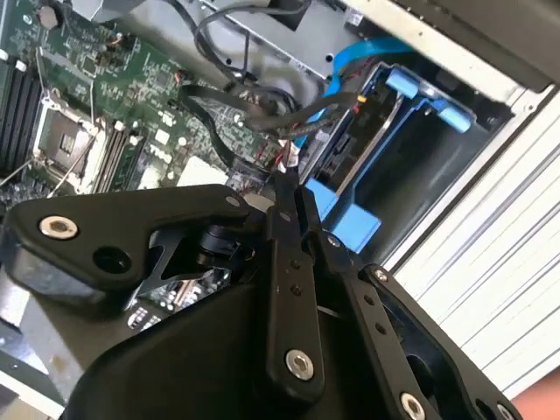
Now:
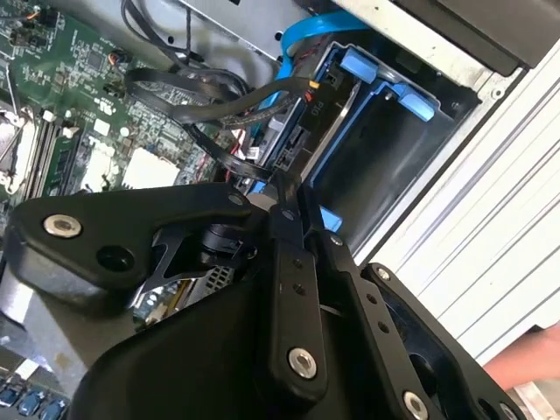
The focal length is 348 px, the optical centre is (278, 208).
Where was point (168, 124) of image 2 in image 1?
[221, 136]
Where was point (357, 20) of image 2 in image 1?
[402, 44]
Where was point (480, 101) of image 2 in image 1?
[514, 115]
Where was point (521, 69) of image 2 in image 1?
[553, 86]
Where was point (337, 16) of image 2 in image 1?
[384, 40]
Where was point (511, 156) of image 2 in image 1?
[551, 176]
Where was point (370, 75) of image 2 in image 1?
[412, 91]
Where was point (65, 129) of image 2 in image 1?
[132, 138]
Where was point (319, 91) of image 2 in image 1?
[366, 105]
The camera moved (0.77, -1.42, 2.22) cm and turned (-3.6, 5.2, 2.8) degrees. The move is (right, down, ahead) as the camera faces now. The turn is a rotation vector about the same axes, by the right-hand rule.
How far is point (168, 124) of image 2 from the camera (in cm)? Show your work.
Same point in image 1: (221, 136)
Lens distortion: small
With the camera's turn undone = (221, 136) rotated by (3.6, -5.2, -2.8) degrees = (183, 115)
Shift in x = 183 - 168 = 15 px
Pixels from centre = 183 - 278 = -95 px
Depth = (focal length * move right - pixels from centre * move ahead) / shift = (348 * 0.77 - (-95) * 2.22) / 15 = (267.96 - (-210.9)) / 15 = 478.86 / 15 = 31.9 cm
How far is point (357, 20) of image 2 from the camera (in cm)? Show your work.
Same point in image 1: (402, 44)
Lens distortion: small
With the camera's turn undone = (402, 44) rotated by (3.6, -5.2, -2.8) degrees = (362, 16)
Shift in x = 362 - 357 = 5 px, too small to triangulate
Depth by eye ≈ 15.1 cm
